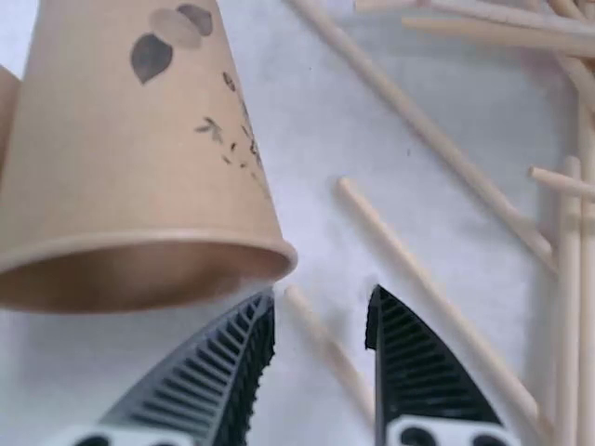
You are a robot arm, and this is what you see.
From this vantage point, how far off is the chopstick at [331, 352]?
13.9 centimetres

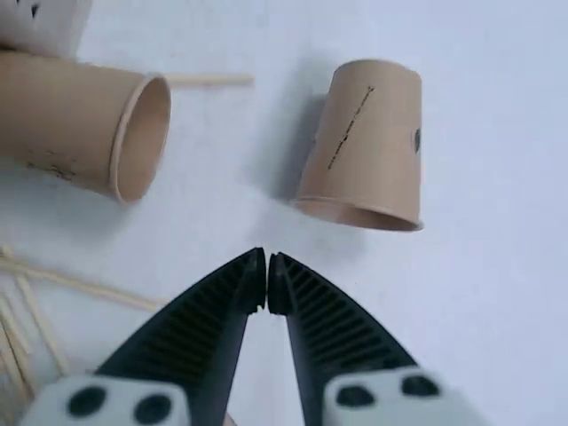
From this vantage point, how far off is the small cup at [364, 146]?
20.1 centimetres

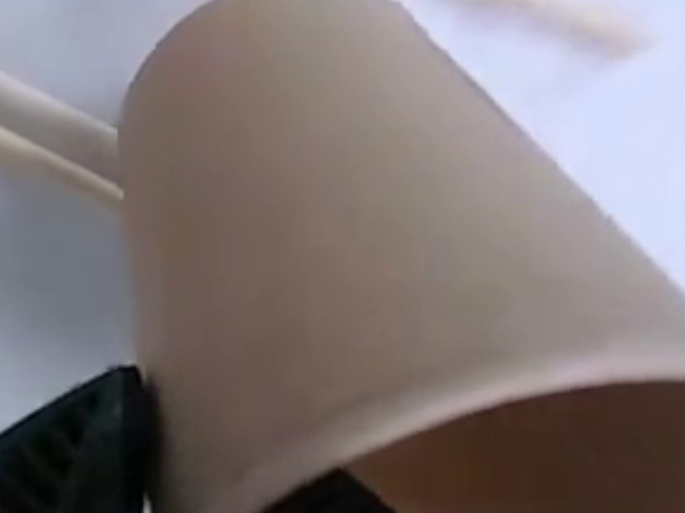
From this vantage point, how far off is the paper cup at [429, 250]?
11.0 centimetres

